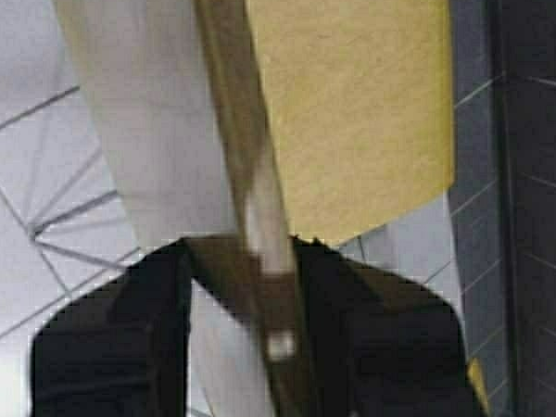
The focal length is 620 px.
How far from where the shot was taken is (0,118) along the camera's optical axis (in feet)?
2.626

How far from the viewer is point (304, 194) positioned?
0.596 metres

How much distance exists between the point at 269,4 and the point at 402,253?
89.8cm

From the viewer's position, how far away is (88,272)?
3.078 feet

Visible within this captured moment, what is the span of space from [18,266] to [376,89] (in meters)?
0.585

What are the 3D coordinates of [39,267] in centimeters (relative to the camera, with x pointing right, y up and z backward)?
(-34.9, -8.6, -89.7)

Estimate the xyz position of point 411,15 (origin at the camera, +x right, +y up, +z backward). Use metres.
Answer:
(0.127, 0.183, -0.586)

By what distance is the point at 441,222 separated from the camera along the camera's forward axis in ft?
4.458

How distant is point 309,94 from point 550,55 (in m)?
0.832

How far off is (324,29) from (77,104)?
0.445 m

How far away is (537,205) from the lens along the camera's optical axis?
147.7 centimetres

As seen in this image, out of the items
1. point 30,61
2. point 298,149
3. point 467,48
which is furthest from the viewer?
point 467,48

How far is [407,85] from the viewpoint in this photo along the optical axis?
0.618 metres

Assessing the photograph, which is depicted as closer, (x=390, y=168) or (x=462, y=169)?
(x=390, y=168)

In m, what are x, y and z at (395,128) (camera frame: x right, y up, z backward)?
(0.119, 0.082, -0.629)

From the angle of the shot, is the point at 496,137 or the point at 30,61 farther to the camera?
the point at 496,137

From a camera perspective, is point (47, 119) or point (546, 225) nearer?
point (47, 119)

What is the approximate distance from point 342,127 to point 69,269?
53.2 cm

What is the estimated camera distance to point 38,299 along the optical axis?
914mm

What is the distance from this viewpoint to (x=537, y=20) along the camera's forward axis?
3.809ft

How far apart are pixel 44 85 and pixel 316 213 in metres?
0.435

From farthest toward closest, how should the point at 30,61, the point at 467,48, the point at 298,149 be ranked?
the point at 467,48 → the point at 30,61 → the point at 298,149

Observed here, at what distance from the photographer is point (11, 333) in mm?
910
